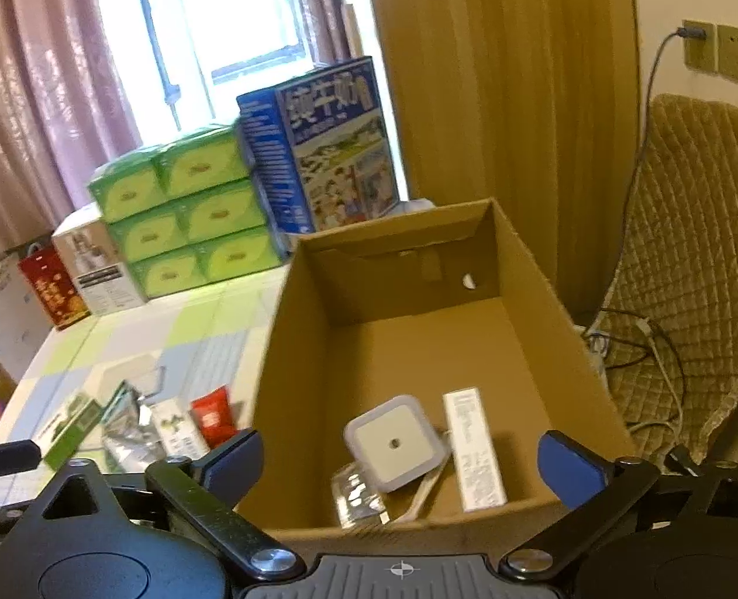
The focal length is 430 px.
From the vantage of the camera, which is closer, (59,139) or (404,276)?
(404,276)

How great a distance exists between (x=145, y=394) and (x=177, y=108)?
58.64 inches

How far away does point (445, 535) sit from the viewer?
18.6cm

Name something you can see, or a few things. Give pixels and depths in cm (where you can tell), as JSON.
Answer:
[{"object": "clear plastic packet", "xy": [358, 495]}, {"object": "white square night light", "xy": [394, 443], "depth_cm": 33.0}, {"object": "white medicine carton", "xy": [476, 447], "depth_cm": 27.3}]

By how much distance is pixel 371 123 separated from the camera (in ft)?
2.241

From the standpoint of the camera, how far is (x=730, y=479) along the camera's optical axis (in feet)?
0.201

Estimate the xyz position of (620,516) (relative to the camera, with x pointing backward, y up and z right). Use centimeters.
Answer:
(-6.1, -3.8, 4.4)

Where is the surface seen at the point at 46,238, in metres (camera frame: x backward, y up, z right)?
(-1.395, 0.268, -1.289)

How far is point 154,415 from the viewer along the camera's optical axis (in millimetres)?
429

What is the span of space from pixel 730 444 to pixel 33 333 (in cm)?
197.6

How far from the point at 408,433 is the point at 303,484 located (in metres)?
0.092

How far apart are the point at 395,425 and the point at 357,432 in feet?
0.099

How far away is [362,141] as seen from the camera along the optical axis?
2.231 ft

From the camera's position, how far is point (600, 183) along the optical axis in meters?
0.800

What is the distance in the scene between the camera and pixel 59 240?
62.7 centimetres

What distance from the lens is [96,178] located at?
576mm

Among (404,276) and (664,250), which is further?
(664,250)

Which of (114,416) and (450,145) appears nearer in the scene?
(114,416)
